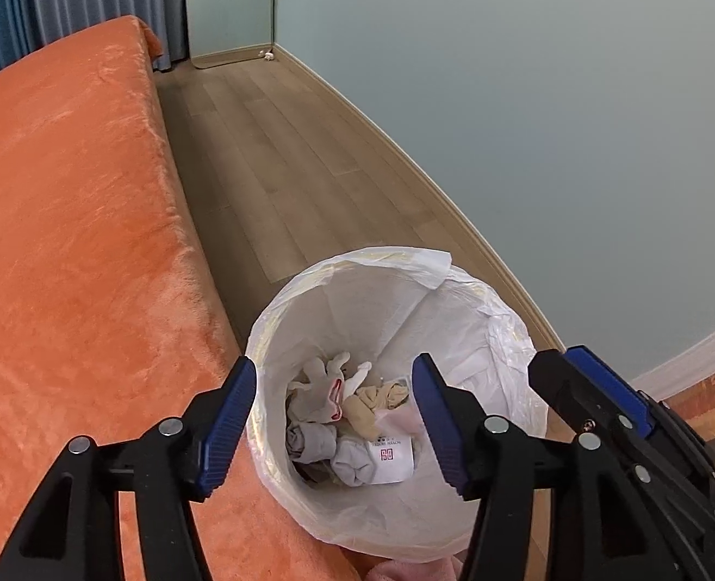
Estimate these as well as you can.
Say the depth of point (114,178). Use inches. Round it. Approx. 13 inches
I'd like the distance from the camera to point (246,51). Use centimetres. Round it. Approx. 148 centimetres
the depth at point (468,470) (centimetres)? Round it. Approx. 7 centimetres
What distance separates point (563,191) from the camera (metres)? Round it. Approx. 0.70 metres
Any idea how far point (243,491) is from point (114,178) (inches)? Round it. Approx. 15 inches
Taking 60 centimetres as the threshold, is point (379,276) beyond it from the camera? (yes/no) No
